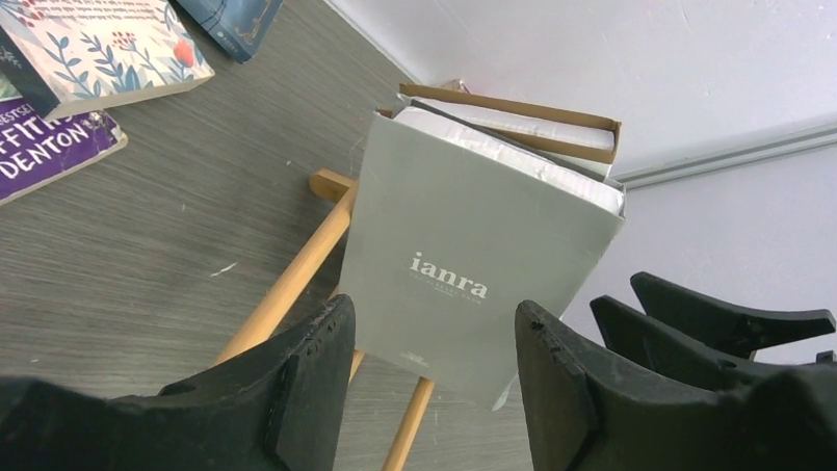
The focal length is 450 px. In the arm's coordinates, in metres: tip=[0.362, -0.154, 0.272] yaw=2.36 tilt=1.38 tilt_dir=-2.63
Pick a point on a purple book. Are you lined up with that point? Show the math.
Purple book: at (47, 148)
Going straight down, the gripper lands at: (114, 362)
Offset right in the picture ≈ -0.071 m
Offset up in the picture ≈ 0.111 m
Picture right, in the arm's axes = (cos(yaw), sin(yaw)) = (cos(2.36), sin(2.36)) = (-0.710, 0.704)
Picture up, in the arm's axes = (-sin(yaw), cos(yaw)) = (-0.704, -0.710)
Move = offset right * picture right + offset up * picture up = -0.071 * (-0.710, 0.704) + 0.111 * (-0.704, -0.710) = (-0.028, -0.129) m
Target = tip + move = (0.362, -0.154) + (-0.028, -0.129) = (0.334, -0.283) m
Length of the move = sqrt((-0.028)^2 + (-0.129)^2) = 0.132 m
Lined up (within 0.02 m)? 0.132 >= 0.02, so no
